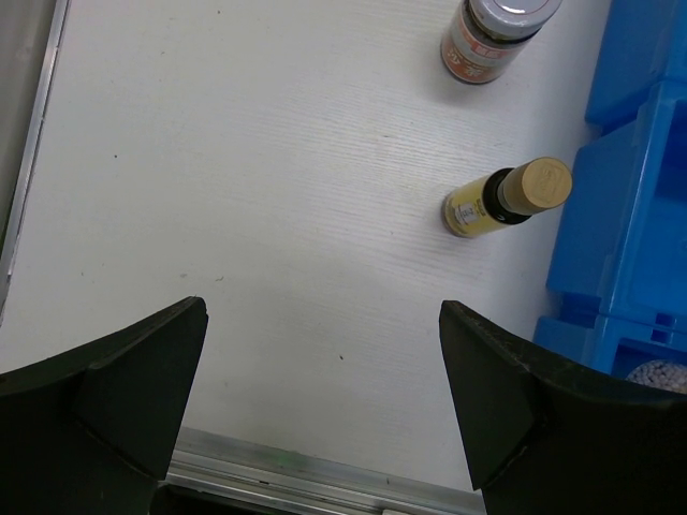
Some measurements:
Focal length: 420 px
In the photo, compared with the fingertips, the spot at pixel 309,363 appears lower.
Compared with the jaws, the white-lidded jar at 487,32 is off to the right.
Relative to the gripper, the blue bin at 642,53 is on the right.
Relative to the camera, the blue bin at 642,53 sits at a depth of 0.30 meters.
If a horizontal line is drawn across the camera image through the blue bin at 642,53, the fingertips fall below it.
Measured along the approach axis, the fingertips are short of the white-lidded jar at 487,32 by 0.23 meters.
